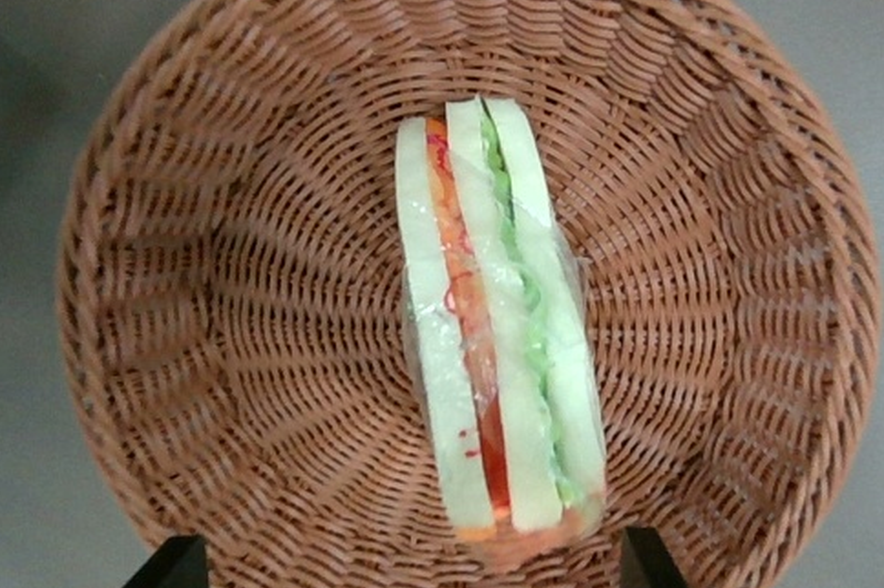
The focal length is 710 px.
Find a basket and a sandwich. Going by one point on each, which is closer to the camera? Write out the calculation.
Basket: at (201, 313), depth: about 29.6 cm
Sandwich: at (495, 349), depth: about 20.0 cm
Depths: 20.0 < 29.6
Answer: sandwich
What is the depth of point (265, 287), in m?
0.293
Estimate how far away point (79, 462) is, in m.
0.328
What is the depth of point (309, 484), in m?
0.314
